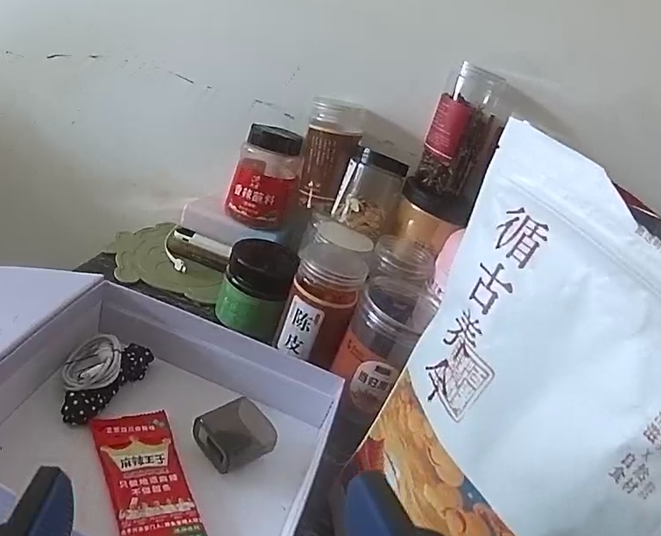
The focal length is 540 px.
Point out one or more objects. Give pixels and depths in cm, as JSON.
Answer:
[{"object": "tall white bag", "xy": [589, 360], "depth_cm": 22.9}, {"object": "jars", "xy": [322, 290], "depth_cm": 46.0}]

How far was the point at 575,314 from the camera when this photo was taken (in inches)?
9.35

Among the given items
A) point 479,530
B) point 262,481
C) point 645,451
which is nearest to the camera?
point 645,451

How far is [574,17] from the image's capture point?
49.6 cm

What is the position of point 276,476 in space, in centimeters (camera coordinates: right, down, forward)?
(-3.7, 15.6, 38.3)

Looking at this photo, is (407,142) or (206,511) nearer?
(206,511)

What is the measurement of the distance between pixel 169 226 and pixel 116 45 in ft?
0.847

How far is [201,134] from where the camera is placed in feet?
2.109

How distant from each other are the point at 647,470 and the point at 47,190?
0.800 metres

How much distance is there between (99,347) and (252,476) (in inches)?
6.43

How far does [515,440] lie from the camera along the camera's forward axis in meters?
0.246

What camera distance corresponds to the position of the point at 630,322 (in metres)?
0.217

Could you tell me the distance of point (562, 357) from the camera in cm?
23.8

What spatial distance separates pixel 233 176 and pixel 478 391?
0.421m

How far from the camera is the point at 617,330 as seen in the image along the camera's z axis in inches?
8.73

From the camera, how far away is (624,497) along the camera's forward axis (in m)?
0.203

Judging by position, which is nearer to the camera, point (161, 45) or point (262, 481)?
point (262, 481)

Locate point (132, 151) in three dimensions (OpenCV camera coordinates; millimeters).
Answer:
(-256, -161, 672)
